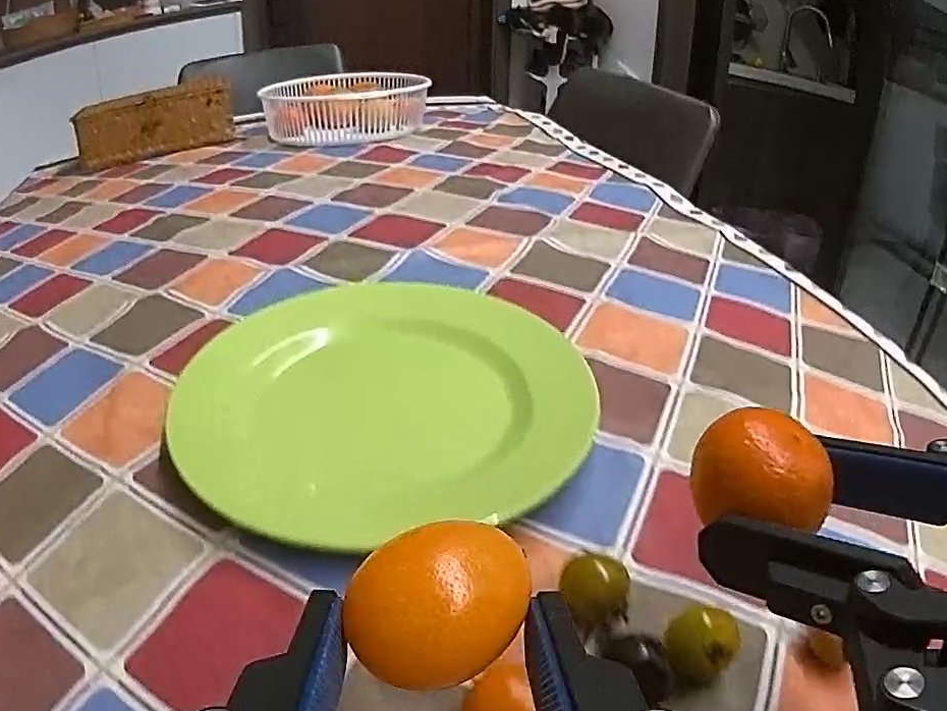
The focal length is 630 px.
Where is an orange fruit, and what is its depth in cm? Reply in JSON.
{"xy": [756, 461], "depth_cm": 13.7}
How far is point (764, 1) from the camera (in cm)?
194.7
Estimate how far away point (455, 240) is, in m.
0.51
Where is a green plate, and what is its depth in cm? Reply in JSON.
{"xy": [348, 416], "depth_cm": 32.0}
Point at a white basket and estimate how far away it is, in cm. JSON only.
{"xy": [371, 108], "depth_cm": 78.7}
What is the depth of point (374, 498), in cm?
27.1
